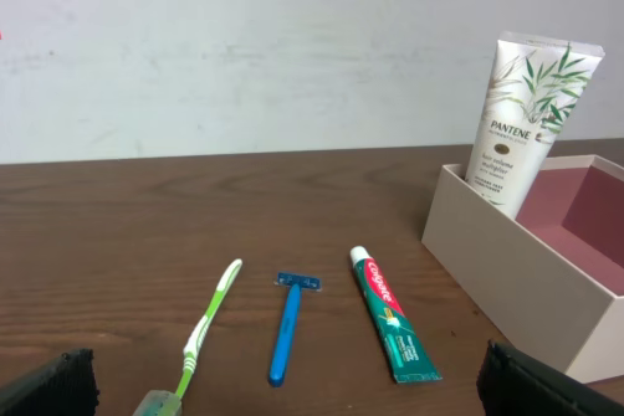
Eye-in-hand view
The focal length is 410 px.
If a tag for the gripper must sit beside it facing away from the white tube, should it go on the gripper's right or left side? left
If the gripper visits the white tube and then comes home, is the homeward part of the trip rightward as seen from the wrist camera? no
